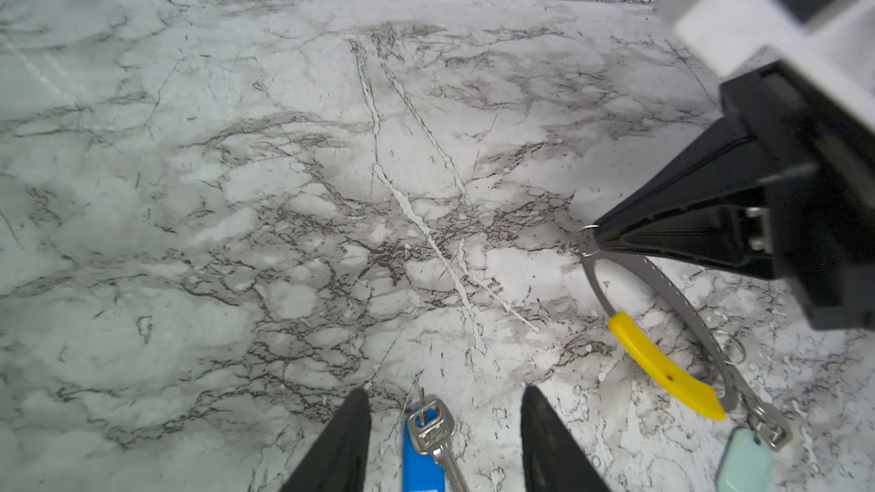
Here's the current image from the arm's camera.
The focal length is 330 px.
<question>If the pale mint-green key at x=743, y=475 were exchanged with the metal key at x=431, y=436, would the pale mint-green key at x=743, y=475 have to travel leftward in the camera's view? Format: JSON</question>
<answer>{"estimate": "yes"}</answer>
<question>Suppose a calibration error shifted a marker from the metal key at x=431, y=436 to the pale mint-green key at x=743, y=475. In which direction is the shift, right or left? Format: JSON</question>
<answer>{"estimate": "right"}</answer>
